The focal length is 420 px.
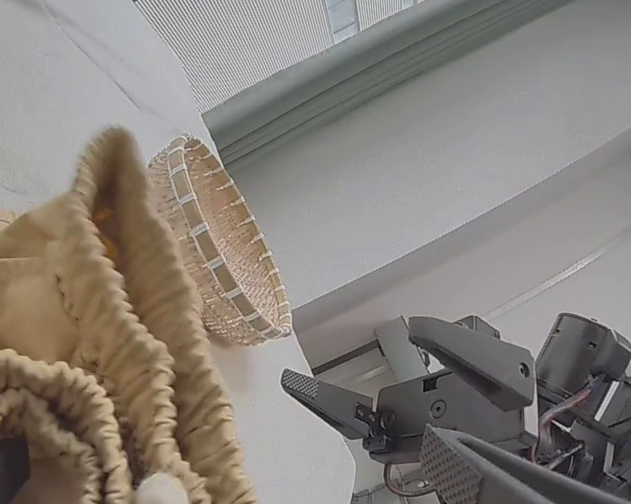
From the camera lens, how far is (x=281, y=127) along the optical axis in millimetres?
1865

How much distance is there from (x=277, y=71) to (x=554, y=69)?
1.466m

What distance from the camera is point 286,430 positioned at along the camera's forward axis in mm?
568

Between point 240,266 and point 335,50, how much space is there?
1.400m

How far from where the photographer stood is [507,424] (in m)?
0.207

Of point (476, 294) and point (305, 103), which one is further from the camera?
point (476, 294)

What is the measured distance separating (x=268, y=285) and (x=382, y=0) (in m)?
1.575

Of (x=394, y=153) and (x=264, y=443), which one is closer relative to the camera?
(x=264, y=443)

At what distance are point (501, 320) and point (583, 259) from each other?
0.652 metres

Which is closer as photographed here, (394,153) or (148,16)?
(148,16)

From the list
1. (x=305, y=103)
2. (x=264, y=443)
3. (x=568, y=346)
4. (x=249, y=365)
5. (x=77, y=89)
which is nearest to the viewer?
(x=568, y=346)

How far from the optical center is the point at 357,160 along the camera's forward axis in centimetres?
200.6

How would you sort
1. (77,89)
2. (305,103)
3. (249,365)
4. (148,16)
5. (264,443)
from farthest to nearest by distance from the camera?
(305,103) → (148,16) → (249,365) → (264,443) → (77,89)

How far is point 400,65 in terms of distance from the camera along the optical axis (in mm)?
1881

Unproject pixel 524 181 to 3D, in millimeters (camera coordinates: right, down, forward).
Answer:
(1018, -324, 1969)

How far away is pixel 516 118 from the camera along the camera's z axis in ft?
6.520

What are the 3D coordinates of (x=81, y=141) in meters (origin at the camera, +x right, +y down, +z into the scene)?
(-0.225, -0.109, 0.355)

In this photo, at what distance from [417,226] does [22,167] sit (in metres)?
1.856

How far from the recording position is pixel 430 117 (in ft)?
6.593

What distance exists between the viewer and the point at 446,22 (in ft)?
5.770

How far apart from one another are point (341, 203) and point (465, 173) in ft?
2.011

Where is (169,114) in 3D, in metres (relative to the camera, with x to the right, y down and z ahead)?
(-0.286, -0.280, 0.777)

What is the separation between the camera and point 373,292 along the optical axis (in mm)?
2337
